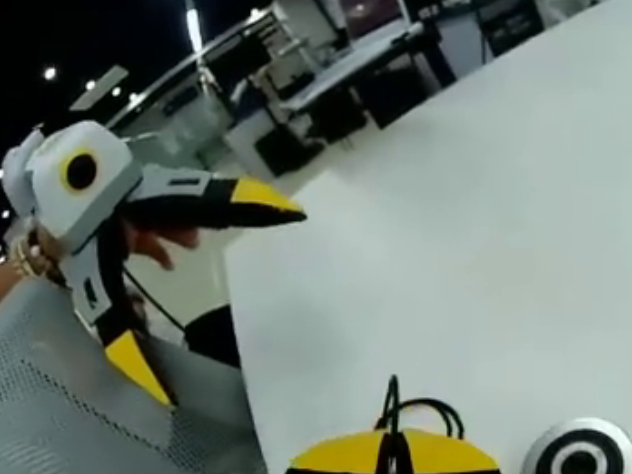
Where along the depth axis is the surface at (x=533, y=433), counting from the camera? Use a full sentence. Relative to the camera, the surface at (x=533, y=433) sits at a depth of 4.9 in.
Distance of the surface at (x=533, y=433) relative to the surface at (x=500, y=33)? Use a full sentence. From the surface at (x=500, y=33) to the surface at (x=533, y=433) it is 80.7 in.
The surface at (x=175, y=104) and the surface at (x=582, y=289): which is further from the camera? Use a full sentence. Between the surface at (x=175, y=104) and the surface at (x=582, y=289), the more distant from the lens is the surface at (x=175, y=104).
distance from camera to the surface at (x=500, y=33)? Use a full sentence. In this image, the depth of the surface at (x=500, y=33) is roughly 63.6 in.
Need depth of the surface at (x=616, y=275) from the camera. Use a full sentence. The surface at (x=616, y=275) lies at roughly 5.9 in from the camera.
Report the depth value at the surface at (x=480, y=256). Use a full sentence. The depth of the surface at (x=480, y=256) is 9.0 in.
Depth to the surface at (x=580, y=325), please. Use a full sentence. Relative to the camera, the surface at (x=580, y=325) sits at a depth of 5.8 in.
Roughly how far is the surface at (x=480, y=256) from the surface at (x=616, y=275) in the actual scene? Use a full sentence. Taking depth into account, the surface at (x=480, y=256) and the surface at (x=616, y=275) are 3.6 in apart.
